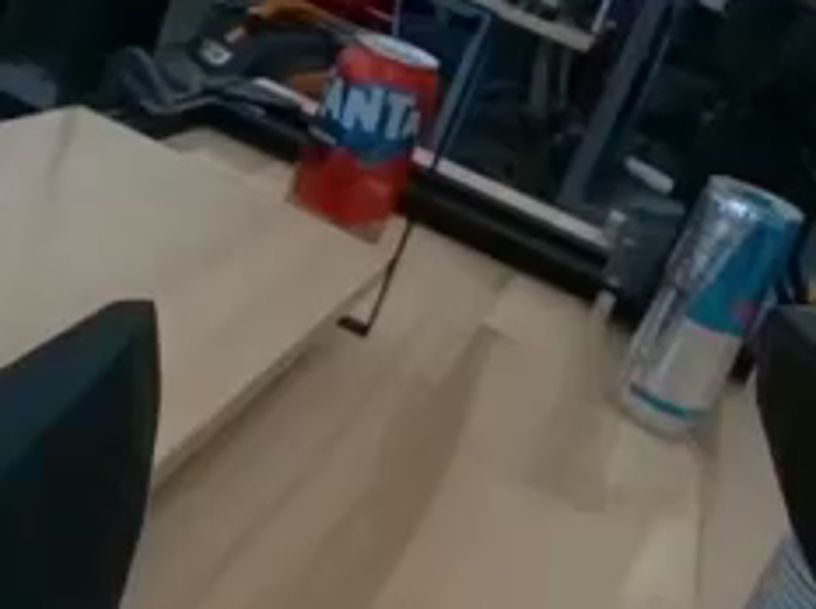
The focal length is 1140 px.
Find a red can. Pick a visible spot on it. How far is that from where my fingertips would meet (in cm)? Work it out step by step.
Where the fingertips would meet: at (491, 370), depth ≈ 11.0 cm
Red can: at (383, 89), depth ≈ 66.5 cm
Forward = object depth − fingertip depth = 66.5 − 11.0 = 55.5 cm
Right of the fingertips ≈ -1.2 cm
Down from the fingertips ≈ -6.8 cm
Straight-line distance = √(forward² + right² + down²) = √(55.5² + (-1.2)² + (-6.8)²) = 55.9 cm
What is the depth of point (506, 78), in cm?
346.0
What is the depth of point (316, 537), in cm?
41.3
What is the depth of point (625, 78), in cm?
298.5
